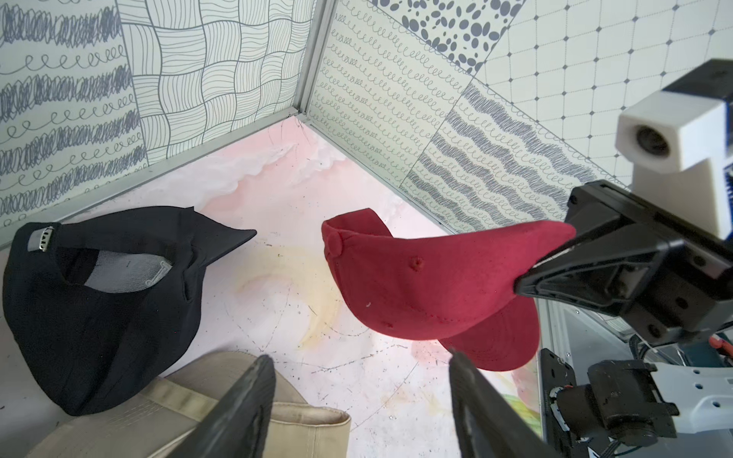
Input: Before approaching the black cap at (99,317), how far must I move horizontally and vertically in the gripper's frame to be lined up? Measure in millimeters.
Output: left 240 millimeters and down 90 millimeters
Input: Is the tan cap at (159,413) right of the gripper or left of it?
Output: left
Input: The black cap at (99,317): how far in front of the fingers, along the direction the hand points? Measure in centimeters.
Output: 11.1 centimeters
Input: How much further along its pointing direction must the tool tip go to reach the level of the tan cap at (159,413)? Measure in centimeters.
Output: 7.0 centimeters
